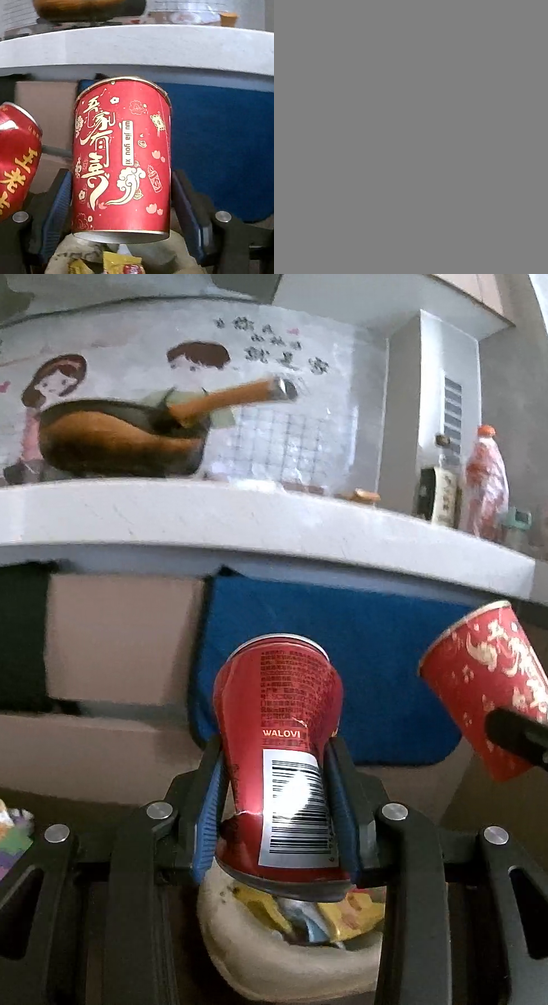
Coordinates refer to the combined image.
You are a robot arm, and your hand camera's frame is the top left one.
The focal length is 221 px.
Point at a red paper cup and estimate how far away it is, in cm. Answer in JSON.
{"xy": [123, 168], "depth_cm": 9.8}
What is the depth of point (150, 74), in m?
0.31
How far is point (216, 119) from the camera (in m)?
0.28
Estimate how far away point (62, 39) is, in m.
0.31
